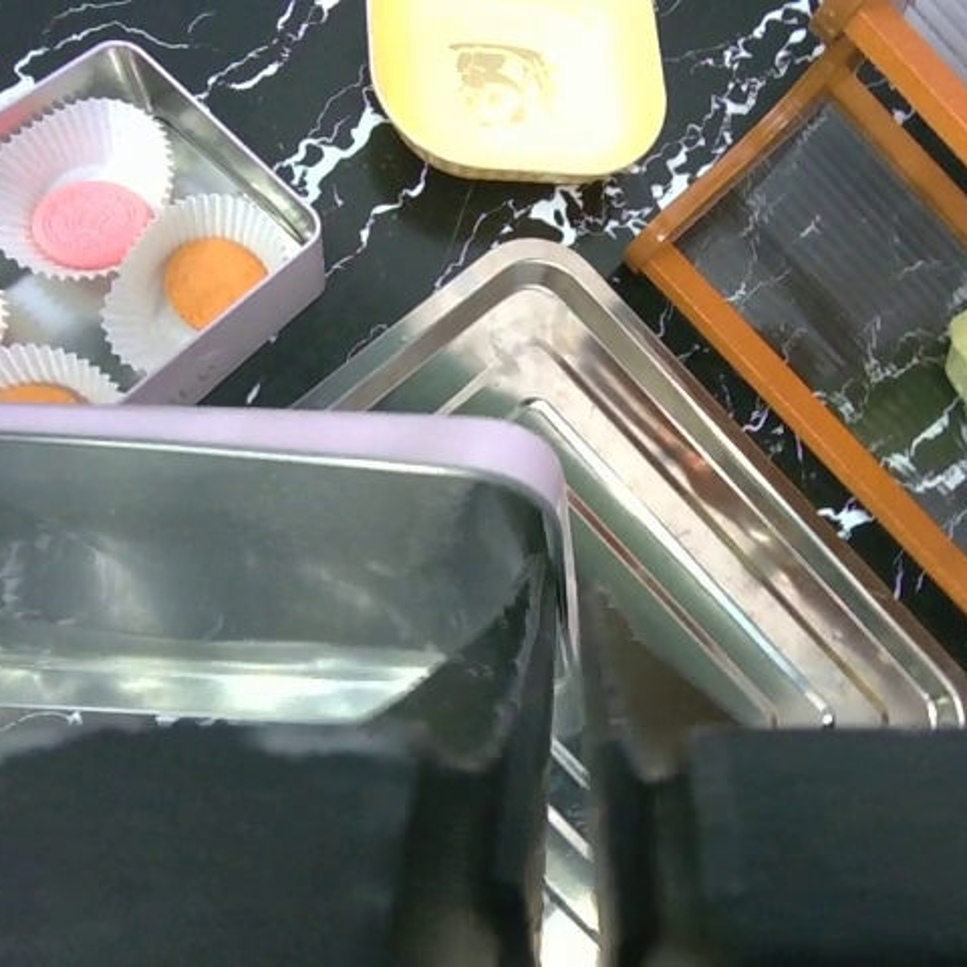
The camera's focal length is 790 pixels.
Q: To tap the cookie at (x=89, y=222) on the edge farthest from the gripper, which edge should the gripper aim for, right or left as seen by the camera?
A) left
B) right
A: A) left
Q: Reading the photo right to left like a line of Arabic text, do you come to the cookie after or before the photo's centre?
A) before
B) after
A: B) after
